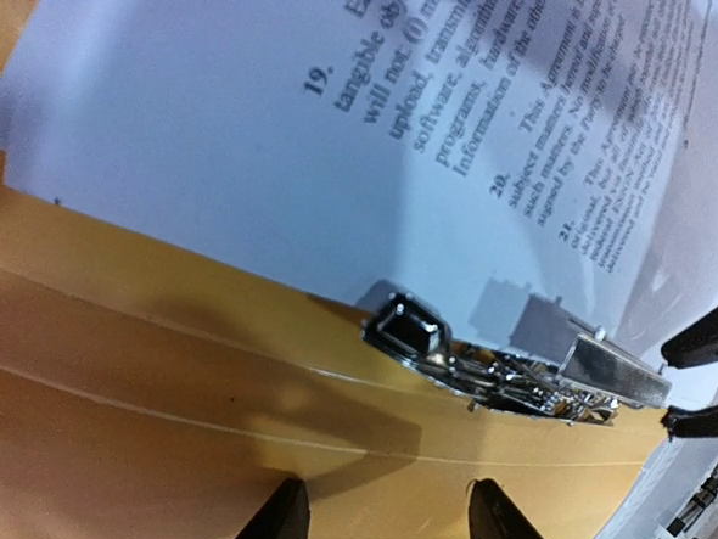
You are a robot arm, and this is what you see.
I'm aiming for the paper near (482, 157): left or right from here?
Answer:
Right
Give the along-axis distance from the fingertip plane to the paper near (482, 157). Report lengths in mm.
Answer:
7 mm
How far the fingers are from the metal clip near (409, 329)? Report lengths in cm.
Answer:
5.2 cm
